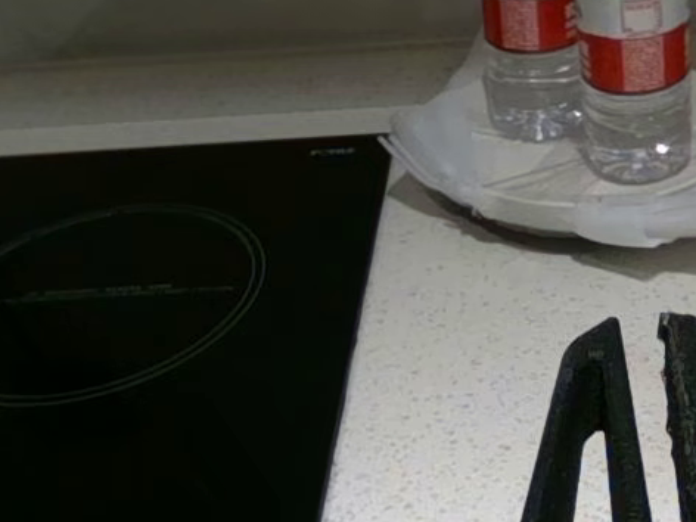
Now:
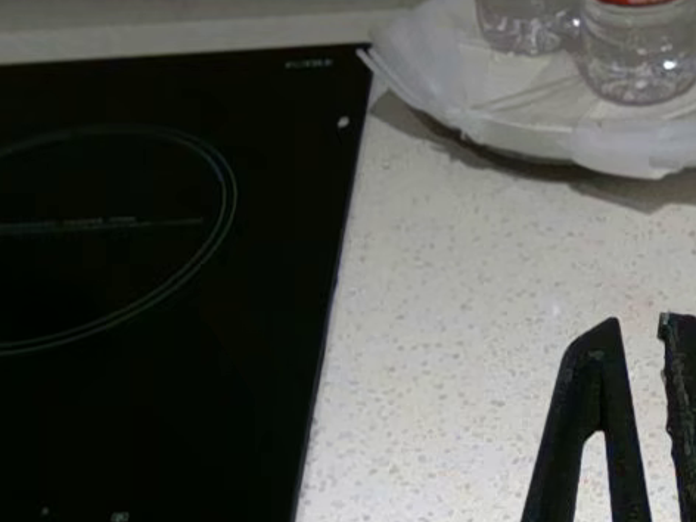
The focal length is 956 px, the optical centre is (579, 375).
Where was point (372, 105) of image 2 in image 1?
[390, 187]
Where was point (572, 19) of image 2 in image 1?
[574, 110]
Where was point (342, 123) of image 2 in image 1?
[363, 203]
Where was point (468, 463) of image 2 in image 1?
[476, 500]
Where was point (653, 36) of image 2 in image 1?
[648, 122]
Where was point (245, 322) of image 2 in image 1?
[271, 376]
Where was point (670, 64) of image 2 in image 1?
[663, 147]
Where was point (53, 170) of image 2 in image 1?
[96, 244]
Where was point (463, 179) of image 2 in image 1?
[474, 251]
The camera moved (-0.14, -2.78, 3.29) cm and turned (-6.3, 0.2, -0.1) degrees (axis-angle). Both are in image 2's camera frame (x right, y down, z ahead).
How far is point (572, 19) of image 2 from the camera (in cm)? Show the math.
Match in image 1: (574, 110)
Lens distortion: small
Without the rotation = (574, 110) rotated by (6.3, -0.2, 0.1) degrees = (571, -7)
Shift in y = -7 - 19 = -26 px
Pixels from centre = -7 - 375 = -382 px
Depth = (focal length * move down - pixels from centre * move ahead) / shift = (956 * (-2.78) - (-382) * 3.29) / (-26) = (-2657.68 - (-1256.78)) / (-26) = -1400.9 / (-26) = 53.9 cm
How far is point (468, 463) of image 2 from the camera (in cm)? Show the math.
Match in image 1: (476, 500)
Lens distortion: small
Without the rotation = (476, 500) rotated by (6.3, -0.2, 0.1) degrees = (473, 394)
Shift in y = 394 - 463 = -69 px
Pixels from centre = 394 - 375 = 19 px
Depth = (focal length * move down - pixels from centre * move ahead) / shift = (956 * (-2.78) - 19 * 3.29) / (-69) = (-2657.68 - 62.51) / (-69) = -2720.19 / (-69) = 39.4 cm
